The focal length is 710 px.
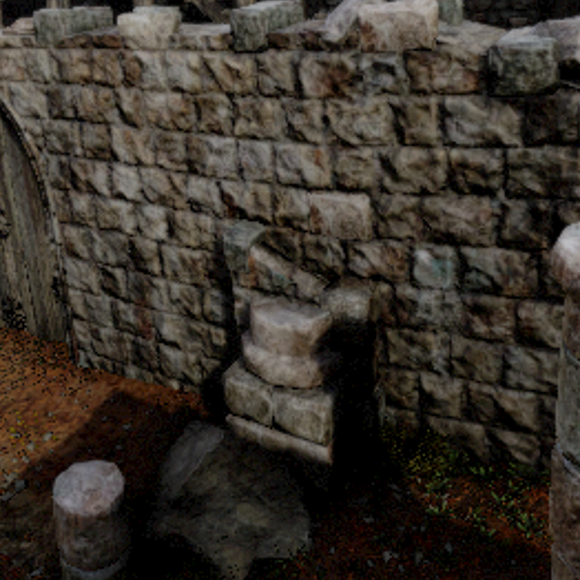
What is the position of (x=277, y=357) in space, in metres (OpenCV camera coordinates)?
(-0.14, 0.54, 6.43)

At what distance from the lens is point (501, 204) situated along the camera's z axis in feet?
18.6

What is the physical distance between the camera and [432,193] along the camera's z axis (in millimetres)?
5882

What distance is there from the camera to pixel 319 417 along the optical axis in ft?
20.7

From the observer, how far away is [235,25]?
601 cm

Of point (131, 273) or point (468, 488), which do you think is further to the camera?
point (131, 273)

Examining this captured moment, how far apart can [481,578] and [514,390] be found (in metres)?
1.45

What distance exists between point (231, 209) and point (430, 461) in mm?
2846

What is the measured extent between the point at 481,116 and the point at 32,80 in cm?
491

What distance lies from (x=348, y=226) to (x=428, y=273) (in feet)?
2.52

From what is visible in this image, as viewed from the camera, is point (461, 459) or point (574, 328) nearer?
point (574, 328)

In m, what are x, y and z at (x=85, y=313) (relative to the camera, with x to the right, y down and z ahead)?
(-2.49, 0.24, 8.51)

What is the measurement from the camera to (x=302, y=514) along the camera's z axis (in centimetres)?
648

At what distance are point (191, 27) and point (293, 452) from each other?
4156mm

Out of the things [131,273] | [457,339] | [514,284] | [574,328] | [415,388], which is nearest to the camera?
[574,328]

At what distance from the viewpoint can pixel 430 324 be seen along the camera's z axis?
6442mm

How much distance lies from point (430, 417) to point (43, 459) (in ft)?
12.9

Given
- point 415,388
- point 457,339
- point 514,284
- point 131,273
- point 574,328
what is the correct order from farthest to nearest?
point 131,273 > point 415,388 > point 457,339 > point 514,284 > point 574,328

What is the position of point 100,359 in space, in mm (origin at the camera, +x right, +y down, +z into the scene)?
(-2328, 798, 8693)

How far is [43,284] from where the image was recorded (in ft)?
29.9

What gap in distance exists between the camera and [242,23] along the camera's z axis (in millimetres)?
5972

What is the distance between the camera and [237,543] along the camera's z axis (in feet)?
20.5
